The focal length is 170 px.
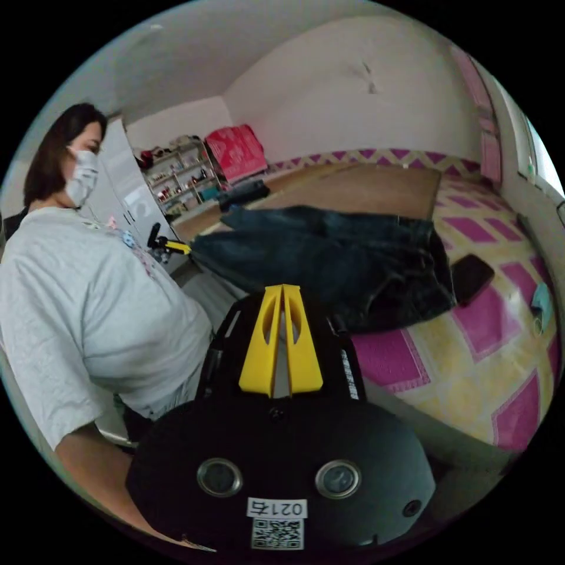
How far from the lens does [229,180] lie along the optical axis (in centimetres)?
294.9

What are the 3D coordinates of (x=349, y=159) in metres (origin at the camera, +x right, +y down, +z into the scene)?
(0.967, -1.899, 1.975)

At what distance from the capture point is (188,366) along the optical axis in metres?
0.414

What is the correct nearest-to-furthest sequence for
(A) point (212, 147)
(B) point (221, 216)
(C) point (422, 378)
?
(C) point (422, 378) → (B) point (221, 216) → (A) point (212, 147)

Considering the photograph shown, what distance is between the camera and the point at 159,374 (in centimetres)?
31.7

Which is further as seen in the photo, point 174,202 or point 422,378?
point 174,202

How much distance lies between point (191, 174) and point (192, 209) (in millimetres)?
971

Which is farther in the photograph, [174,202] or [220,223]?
[174,202]

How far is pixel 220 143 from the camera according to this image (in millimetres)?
2514

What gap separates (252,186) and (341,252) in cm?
112.3

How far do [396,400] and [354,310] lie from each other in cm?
18.2

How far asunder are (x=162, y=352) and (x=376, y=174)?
6.066 feet

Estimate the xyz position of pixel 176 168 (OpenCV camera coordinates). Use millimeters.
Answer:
(-2250, -2455, 2528)

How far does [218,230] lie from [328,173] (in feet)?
4.470

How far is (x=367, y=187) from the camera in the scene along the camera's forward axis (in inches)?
35.90

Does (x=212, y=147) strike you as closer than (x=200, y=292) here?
No

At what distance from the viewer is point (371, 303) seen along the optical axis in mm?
302

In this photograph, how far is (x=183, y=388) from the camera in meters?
0.387

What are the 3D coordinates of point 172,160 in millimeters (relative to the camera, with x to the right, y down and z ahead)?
(-2341, -2631, 2411)

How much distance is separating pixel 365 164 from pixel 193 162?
331.1 cm

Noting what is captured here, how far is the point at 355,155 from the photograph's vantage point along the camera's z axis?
1865 millimetres

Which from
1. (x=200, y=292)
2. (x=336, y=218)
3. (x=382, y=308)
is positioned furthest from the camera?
(x=200, y=292)

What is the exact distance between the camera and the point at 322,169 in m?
1.871
